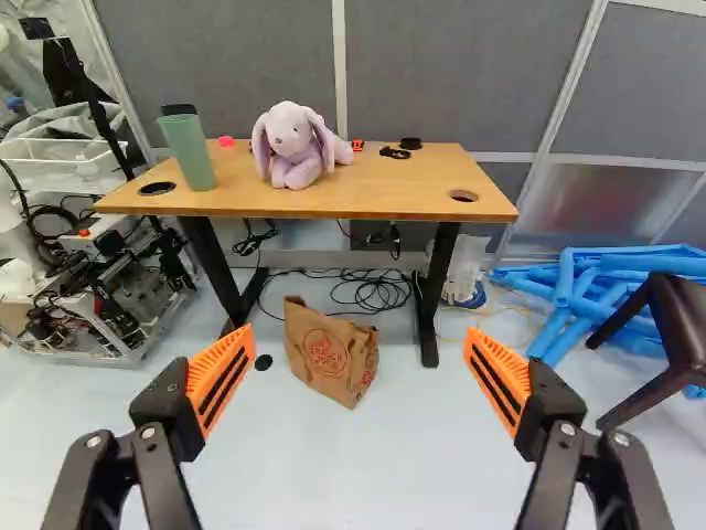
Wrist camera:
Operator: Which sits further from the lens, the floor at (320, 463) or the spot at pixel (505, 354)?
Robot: The floor at (320, 463) is more distant.
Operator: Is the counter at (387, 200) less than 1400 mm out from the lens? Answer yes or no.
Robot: yes
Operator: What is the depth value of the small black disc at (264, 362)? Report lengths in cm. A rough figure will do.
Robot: Somewhere near 109 cm.
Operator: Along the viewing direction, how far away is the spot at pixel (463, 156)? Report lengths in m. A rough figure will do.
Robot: The spot at pixel (463, 156) sits about 0.96 m away.
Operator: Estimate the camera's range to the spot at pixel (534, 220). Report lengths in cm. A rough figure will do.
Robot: It's 135 cm away.
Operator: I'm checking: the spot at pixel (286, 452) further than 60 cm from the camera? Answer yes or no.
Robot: yes
